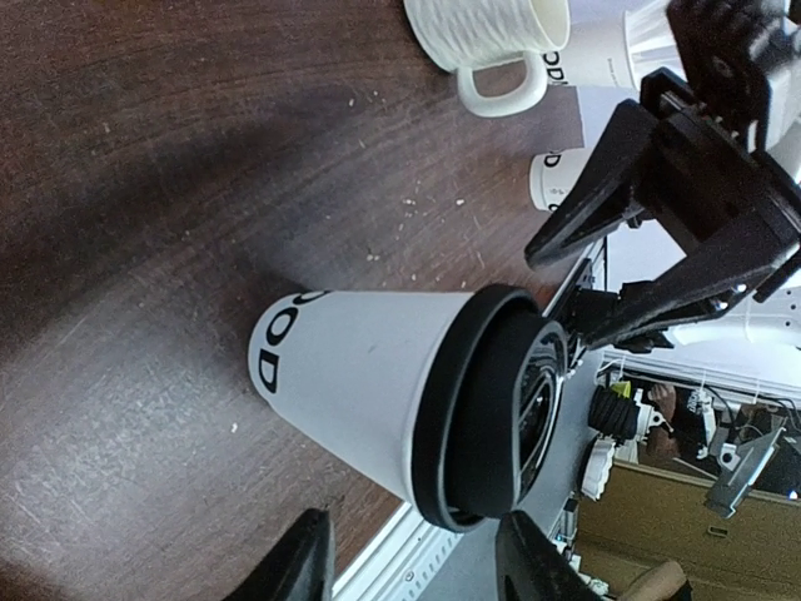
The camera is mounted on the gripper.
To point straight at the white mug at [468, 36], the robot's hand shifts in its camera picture up.
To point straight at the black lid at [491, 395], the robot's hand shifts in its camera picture up.
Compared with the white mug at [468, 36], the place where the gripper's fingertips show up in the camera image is lower.
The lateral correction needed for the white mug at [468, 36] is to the right.
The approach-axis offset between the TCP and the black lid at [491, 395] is 2.8cm.
